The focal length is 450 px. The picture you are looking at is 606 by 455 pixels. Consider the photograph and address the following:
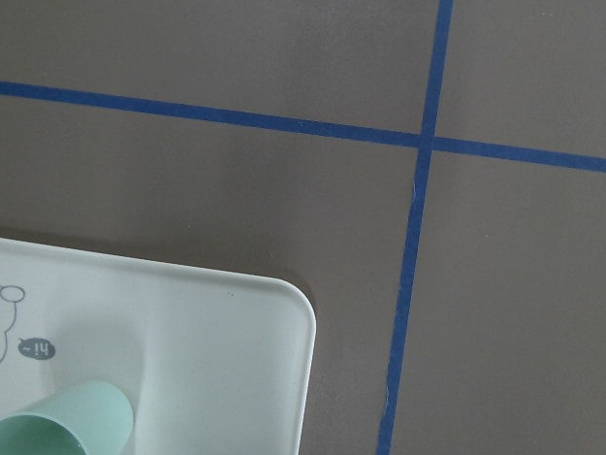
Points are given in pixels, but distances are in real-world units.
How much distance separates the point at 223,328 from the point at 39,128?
0.203 m

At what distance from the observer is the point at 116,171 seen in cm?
33.3

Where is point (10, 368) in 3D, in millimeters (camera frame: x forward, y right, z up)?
(335, -219, -105)

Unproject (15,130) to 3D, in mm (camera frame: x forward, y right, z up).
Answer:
(334, -215, 73)

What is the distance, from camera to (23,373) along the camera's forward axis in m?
0.335

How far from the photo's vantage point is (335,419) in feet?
1.086

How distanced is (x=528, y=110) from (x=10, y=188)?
38.8cm

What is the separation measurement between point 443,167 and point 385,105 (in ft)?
0.204

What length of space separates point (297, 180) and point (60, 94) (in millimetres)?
187

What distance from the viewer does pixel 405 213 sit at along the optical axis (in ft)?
1.076

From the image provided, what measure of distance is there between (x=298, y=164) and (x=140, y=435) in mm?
233

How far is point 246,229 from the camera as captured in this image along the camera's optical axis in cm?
33.1

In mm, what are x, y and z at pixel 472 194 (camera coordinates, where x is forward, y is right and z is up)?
(326, 124, 24)

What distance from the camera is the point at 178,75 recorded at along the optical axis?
330 mm

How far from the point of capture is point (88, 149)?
0.333m

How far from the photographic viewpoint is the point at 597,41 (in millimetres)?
321

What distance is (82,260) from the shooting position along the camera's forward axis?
33.0 centimetres

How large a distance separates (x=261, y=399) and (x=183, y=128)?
0.208 m
